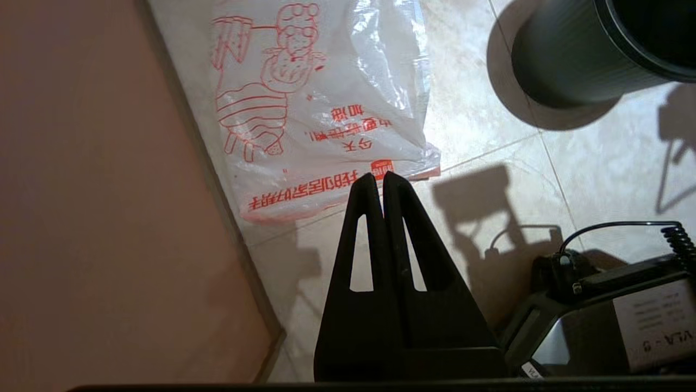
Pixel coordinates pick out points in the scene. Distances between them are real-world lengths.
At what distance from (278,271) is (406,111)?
1.313ft

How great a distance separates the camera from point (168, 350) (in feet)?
1.260

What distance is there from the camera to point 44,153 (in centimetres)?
30.7

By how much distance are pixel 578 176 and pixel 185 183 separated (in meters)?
0.725

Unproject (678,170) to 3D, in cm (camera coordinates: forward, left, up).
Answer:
(69.8, -64.9, 5.6)

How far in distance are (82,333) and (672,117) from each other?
0.986 m

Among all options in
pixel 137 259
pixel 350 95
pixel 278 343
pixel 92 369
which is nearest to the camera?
pixel 92 369

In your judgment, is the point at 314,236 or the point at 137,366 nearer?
the point at 137,366

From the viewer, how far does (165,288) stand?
1.370 feet

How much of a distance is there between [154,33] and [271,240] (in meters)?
0.439

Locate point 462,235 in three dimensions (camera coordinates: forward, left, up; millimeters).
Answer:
(703, -223, -71)

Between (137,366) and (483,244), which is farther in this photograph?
(483,244)

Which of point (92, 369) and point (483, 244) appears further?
point (483, 244)

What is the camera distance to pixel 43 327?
0.253m

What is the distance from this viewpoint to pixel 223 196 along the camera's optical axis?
0.702 meters

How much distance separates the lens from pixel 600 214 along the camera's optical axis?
0.694 m

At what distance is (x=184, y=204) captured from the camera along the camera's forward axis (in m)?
0.536

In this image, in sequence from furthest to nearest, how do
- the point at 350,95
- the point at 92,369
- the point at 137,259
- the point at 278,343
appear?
the point at 278,343 > the point at 350,95 > the point at 137,259 > the point at 92,369

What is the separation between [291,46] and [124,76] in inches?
9.70

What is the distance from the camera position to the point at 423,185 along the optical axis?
27.53 inches

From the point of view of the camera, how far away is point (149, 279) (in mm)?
394

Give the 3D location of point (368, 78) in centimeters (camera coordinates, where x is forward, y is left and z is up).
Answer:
(52.0, -2.8, 17.6)

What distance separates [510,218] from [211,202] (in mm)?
567
